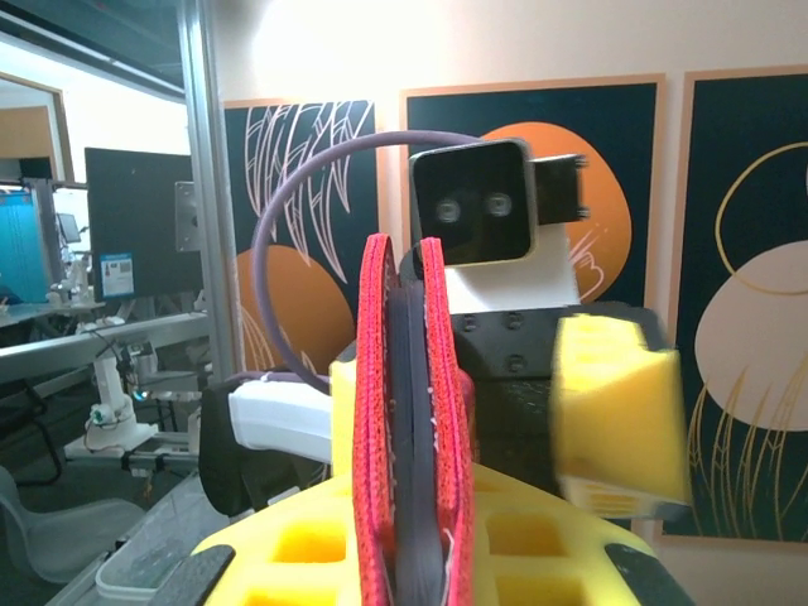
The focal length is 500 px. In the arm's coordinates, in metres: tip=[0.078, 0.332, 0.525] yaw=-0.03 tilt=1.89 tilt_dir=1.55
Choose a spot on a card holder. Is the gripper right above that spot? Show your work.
Card holder: at (407, 417)
Where the gripper would land: (414, 492)
Offset right in the image: about -0.002 m
Offset up in the image: about -0.009 m (measured in the arm's xy plane; from this camera angle, the point appears above the landing spot)
Image right, in the arm's axes = (cos(yaw), sin(yaw)) = (cos(-0.03), sin(-0.03)) = (1.000, -0.030)
Image up, in the arm's axes = (-sin(yaw), cos(yaw)) = (0.030, 1.000)
Move = offset right * image right + offset up * image up = -0.002 * (1.000, -0.030) + (-0.009) * (0.030, 1.000) = (-0.002, -0.009) m
Target = tip + move = (0.078, 0.332) + (-0.002, -0.009) = (0.076, 0.323) m
Distance to move = sqrt((-0.002)^2 + (-0.009)^2) = 0.009 m
Lined up (within 0.02 m)? 0.009 < 0.02, so yes
